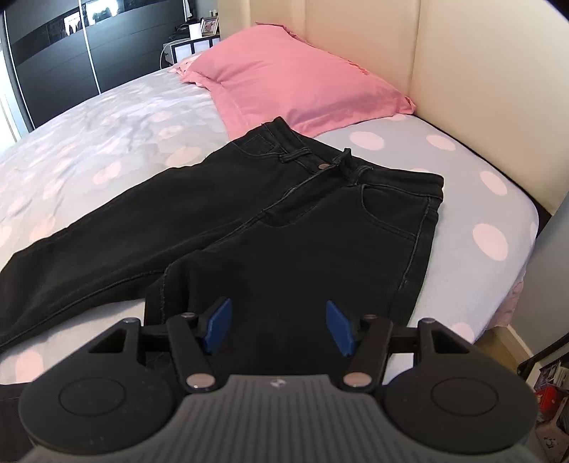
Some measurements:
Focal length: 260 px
[INFO] range to the spot at pixel column 188, row 339: 7.6 centimeters
[INFO] closer: the spot at pixel column 299, row 218 or the spot at pixel column 334, row 96: The spot at pixel column 299, row 218
[INFO] the spot at pixel column 146, row 262/the spot at pixel column 474, row 89 closer to camera: The spot at pixel column 146, row 262
[INFO] estimated depth of the spot at pixel column 455, row 42: 36.4 centimeters
[INFO] 3D dist the spot at pixel column 146, row 262 to the spot at pixel column 455, row 42: 70.9 centimeters
[INFO] the spot at pixel column 248, row 155 camera distance: 40.8 centimeters
[INFO] the spot at pixel column 188, row 339 ↔ the spot at pixel column 474, row 89 distance: 65.9 centimeters
